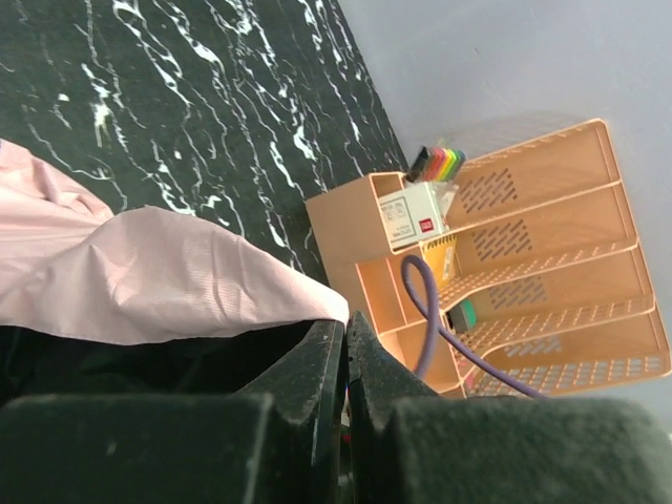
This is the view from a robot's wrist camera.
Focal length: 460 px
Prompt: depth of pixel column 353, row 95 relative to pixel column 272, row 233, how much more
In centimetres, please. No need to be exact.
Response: 19

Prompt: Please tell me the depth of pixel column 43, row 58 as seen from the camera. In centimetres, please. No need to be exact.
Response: 32

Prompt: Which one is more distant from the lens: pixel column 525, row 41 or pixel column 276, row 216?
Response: pixel column 525, row 41

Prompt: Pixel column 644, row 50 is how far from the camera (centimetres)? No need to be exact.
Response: 54

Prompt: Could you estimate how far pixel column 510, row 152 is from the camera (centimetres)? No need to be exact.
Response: 63

